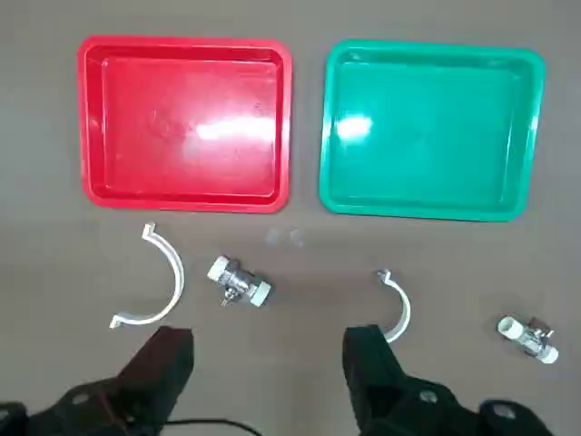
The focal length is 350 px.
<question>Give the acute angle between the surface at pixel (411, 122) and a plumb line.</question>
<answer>90 deg</answer>
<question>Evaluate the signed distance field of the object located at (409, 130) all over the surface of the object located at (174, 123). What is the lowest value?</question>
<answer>51 mm</answer>
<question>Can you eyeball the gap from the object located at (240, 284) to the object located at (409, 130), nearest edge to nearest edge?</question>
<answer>155 mm</answer>
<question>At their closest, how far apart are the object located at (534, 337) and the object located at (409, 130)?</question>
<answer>170 mm</answer>
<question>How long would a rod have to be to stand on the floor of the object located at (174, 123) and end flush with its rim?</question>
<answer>18 mm</answer>
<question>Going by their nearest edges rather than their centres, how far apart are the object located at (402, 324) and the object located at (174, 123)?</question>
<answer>201 mm</answer>
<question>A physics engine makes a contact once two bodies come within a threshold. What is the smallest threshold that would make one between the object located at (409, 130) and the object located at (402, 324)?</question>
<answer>93 mm</answer>
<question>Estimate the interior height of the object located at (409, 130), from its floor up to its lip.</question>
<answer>22 mm</answer>
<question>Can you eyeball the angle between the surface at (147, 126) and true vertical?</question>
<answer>90 deg</answer>
